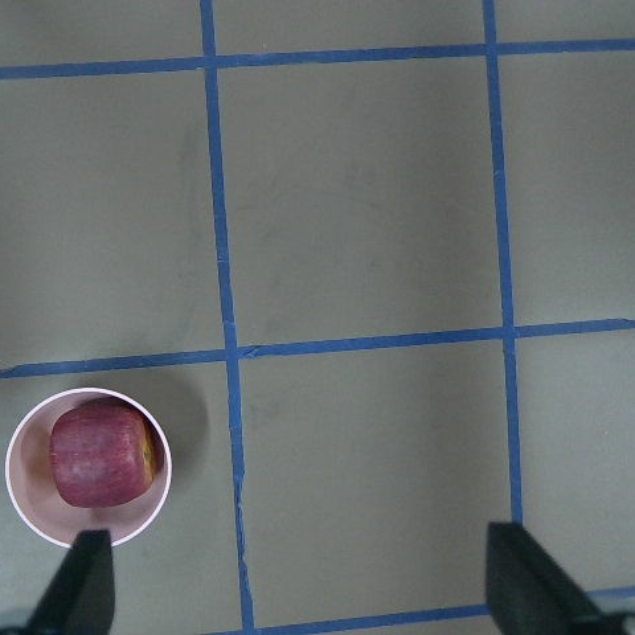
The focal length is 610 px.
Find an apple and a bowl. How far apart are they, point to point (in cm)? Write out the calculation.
Apple: pixel (102, 439), depth ≈ 43.4 cm
Bowl: pixel (57, 521), depth ≈ 47.1 cm
Offset in the image plane ≈ 8.2 cm
Depth offset = 47.1 - 43.4 = 3.7 cm
Total distance = √(offset in the image plane² + depth offset²) = √(8.2² + 3.7²) = 9.0 cm
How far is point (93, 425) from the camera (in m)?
0.439
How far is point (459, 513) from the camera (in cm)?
52.0
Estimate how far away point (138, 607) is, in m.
0.509
